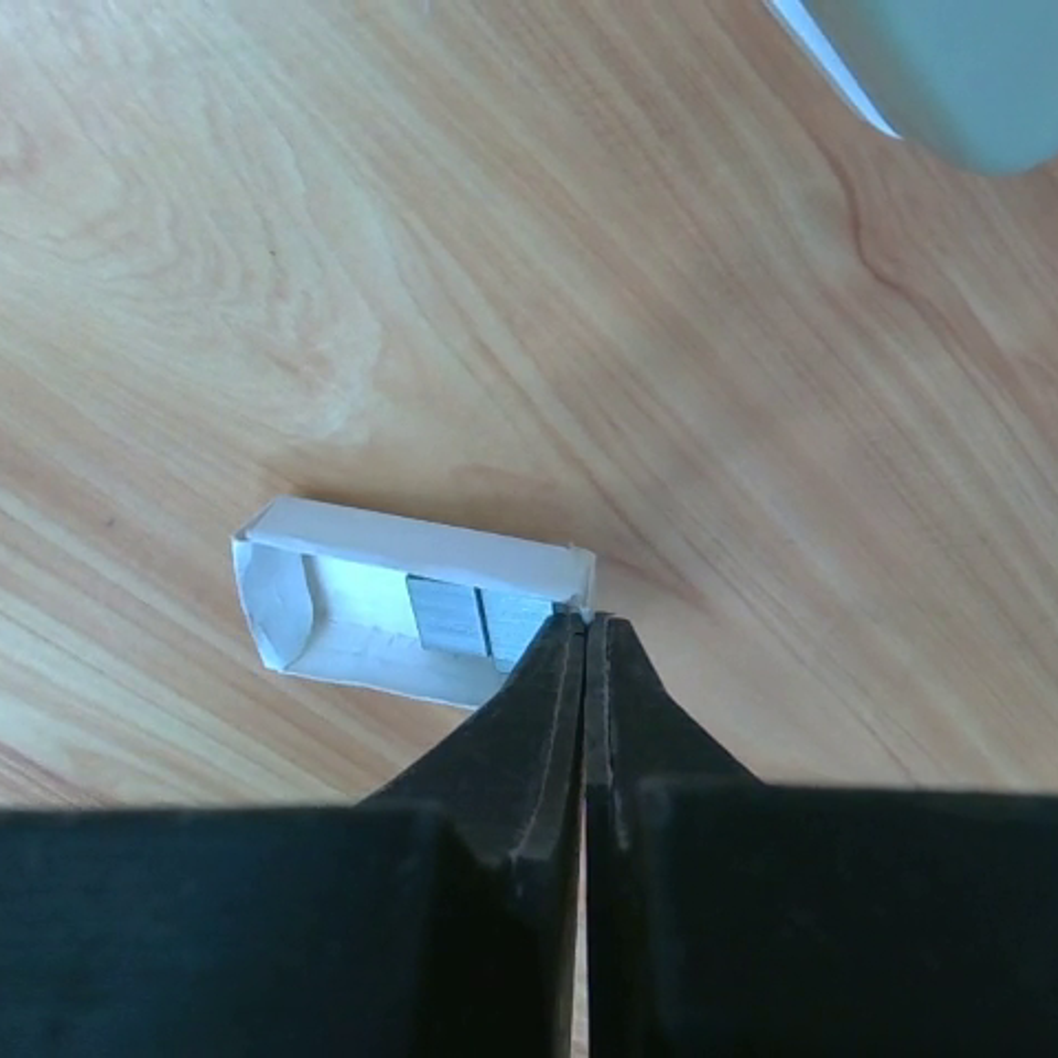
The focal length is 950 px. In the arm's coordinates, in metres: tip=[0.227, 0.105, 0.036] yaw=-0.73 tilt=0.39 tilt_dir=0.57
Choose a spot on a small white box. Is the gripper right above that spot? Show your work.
Small white box: at (322, 556)
Where the gripper would land: (536, 555)
Offset right in the image ≈ -0.035 m
Offset up in the image ≈ 0.010 m
Image right, in the arm's axes = (cos(yaw), sin(yaw)) = (cos(-0.73), sin(-0.73)) = (0.745, -0.667)
Image up, in the arm's axes = (-sin(yaw), cos(yaw)) = (0.667, 0.745)
Move = offset right * image right + offset up * image up = -0.035 * (0.745, -0.667) + 0.010 * (0.667, 0.745) = (-0.019, 0.031) m
Target = tip + move = (0.227, 0.105) + (-0.019, 0.031) = (0.208, 0.136) m
Distance to move = sqrt((-0.019)^2 + 0.031^2) = 0.036 m
Lined up (within 0.02 m)? 0.036 >= 0.02, so no
